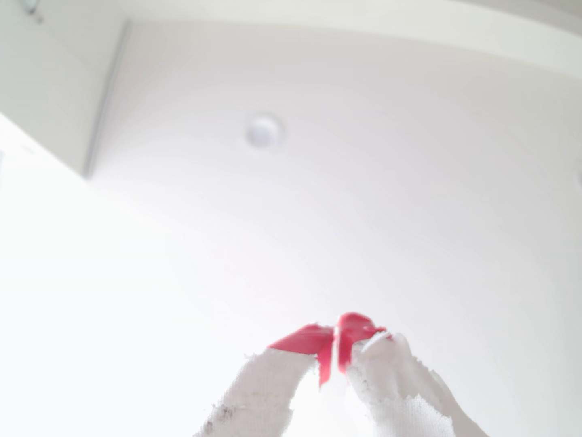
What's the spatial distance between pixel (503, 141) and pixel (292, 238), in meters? 0.405m
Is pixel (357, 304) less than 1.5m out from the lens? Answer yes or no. yes
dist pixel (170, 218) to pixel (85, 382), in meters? 0.309m
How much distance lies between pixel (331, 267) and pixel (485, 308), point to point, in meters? 0.265m
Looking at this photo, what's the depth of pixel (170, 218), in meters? 0.755m
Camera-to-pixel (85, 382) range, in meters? 0.710m
